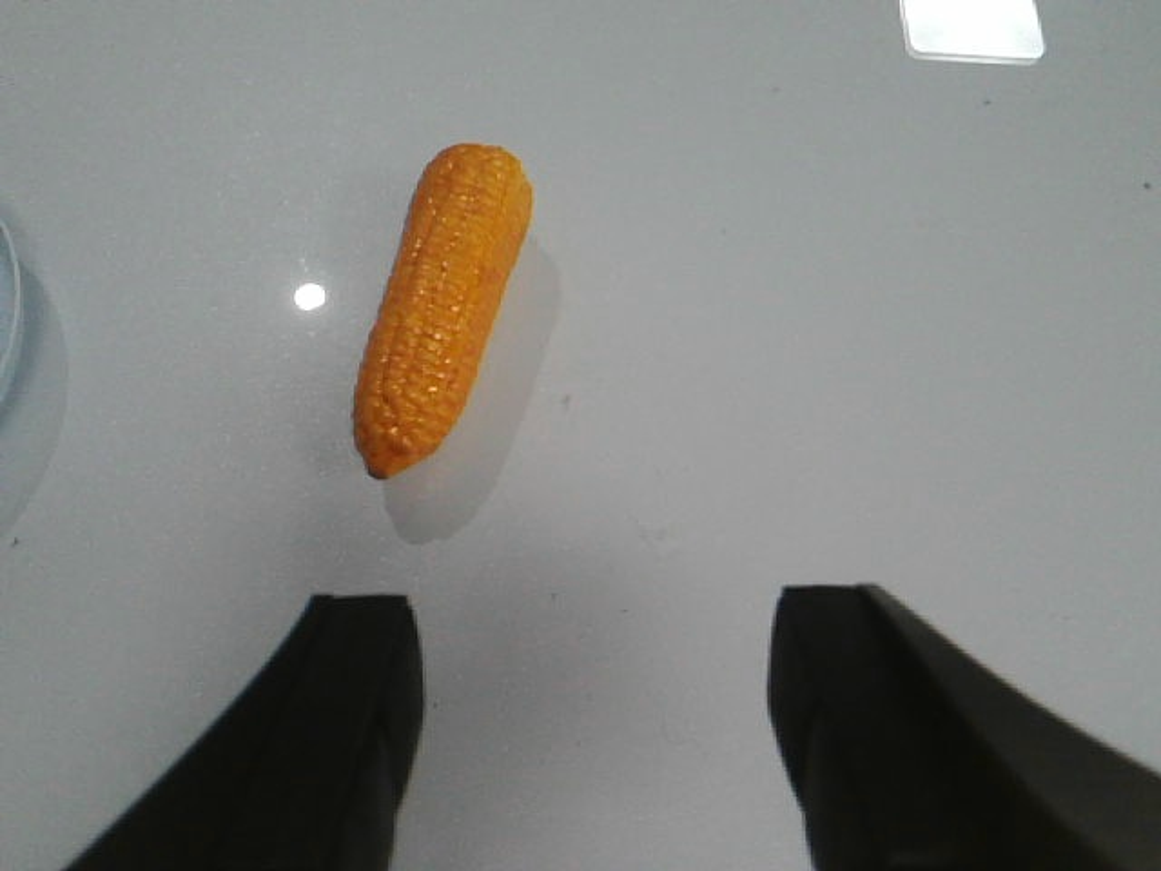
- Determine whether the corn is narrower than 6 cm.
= yes
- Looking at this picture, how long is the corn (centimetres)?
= 12.9
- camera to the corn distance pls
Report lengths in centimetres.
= 32.1
